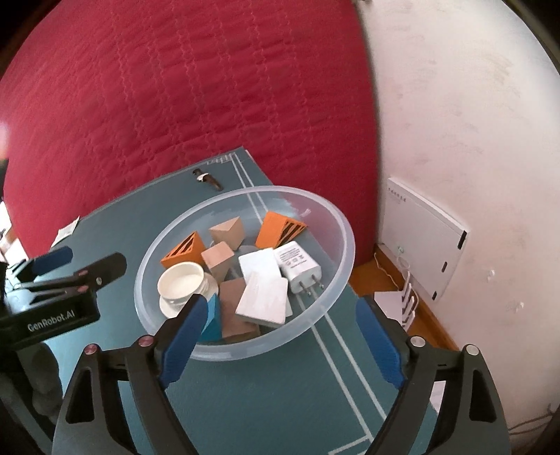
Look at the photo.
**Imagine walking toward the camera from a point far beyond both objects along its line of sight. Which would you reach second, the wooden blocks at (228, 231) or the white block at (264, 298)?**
the white block

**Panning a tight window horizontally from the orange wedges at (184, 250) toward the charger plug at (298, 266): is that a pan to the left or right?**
right

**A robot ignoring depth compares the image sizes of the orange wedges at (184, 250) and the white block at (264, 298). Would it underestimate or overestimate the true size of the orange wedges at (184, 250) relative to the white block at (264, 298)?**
underestimate

